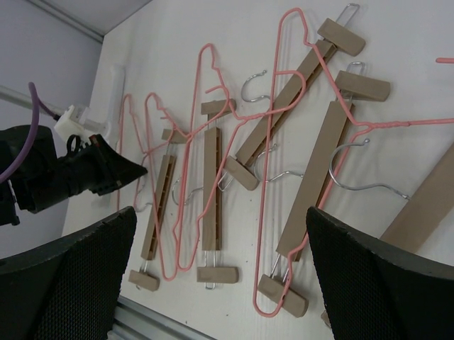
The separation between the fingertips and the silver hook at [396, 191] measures 20.8 centimeters.
